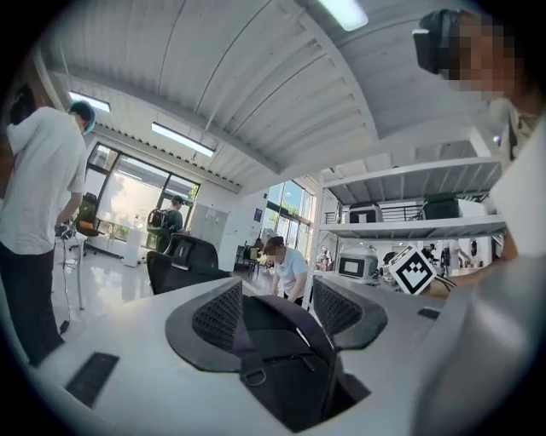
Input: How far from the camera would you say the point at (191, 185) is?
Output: 349.1 centimeters.
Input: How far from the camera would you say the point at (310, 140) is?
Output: 191.0 centimeters.
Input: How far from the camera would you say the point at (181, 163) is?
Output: 301.2 centimeters.
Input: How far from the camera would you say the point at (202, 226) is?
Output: 308.3 centimeters.
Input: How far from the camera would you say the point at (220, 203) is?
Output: 384.4 centimeters.
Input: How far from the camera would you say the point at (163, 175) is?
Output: 293.9 centimeters.
